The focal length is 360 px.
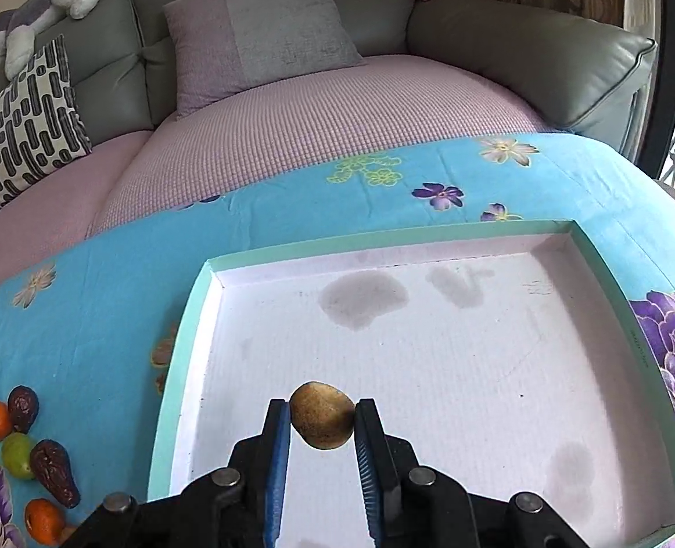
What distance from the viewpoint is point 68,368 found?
24.5 centimetres

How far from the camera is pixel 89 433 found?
198 mm

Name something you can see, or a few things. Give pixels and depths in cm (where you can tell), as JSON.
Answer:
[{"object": "patterned cushion", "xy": [29, 123]}, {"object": "teal-rimmed tray", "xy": [180, 378], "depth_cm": 19.8}, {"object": "plush toy", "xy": [41, 13]}, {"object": "small brown round fruit", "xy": [323, 414], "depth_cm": 11.3}]

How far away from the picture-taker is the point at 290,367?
0.711 ft

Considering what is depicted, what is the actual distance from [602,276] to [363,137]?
33.5 centimetres

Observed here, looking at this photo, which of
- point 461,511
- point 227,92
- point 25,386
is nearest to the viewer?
point 461,511

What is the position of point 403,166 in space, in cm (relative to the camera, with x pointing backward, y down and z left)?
(-36.2, -11.5, -7.0)

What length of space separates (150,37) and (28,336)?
0.900 metres

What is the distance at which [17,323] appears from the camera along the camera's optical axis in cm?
29.7

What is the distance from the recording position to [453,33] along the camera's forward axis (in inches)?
24.77

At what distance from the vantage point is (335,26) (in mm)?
636

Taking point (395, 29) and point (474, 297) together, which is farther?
point (395, 29)

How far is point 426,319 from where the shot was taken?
228 millimetres

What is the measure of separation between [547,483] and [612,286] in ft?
0.458

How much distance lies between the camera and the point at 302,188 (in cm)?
35.9

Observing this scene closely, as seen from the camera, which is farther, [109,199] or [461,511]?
[109,199]

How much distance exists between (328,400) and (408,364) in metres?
0.102

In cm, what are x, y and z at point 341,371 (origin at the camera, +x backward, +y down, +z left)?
(-21.0, 5.9, -0.3)
